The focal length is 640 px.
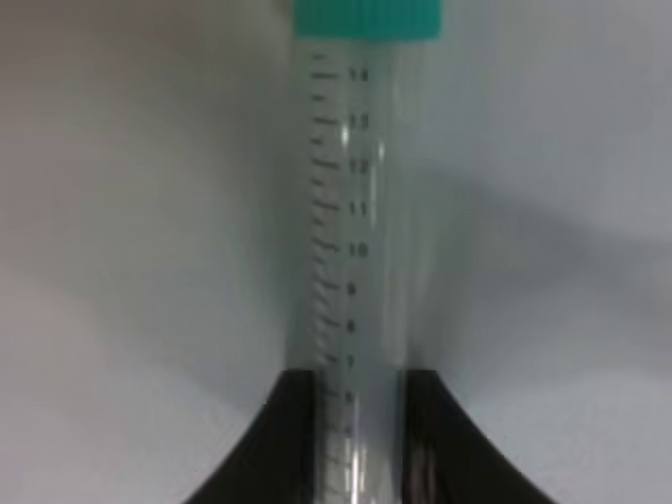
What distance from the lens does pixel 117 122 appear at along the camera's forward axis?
113mm

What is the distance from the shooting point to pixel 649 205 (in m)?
0.113

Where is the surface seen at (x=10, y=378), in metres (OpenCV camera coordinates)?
(-0.063, 0.025, 0.127)

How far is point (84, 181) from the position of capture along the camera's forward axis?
116mm

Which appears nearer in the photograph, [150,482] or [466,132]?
[466,132]

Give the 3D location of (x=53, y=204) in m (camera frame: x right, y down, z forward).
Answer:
(-0.051, -0.009, 0.117)

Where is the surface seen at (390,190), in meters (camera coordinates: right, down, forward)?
(0.009, -0.011, 0.112)

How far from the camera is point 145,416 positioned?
0.420 feet

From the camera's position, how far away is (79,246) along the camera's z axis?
119 mm

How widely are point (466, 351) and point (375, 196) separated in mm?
35

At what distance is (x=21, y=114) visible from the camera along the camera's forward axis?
113 millimetres

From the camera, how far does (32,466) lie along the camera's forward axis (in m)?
0.132

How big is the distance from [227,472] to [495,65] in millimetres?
76

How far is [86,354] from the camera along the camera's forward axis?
12.5 cm

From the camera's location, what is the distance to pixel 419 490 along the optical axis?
0.094 meters

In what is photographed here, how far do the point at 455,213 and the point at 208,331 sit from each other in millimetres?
51

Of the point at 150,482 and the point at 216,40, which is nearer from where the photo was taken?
the point at 216,40

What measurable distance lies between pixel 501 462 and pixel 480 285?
0.129ft

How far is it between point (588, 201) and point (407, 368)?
0.044m

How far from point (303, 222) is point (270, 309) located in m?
0.018
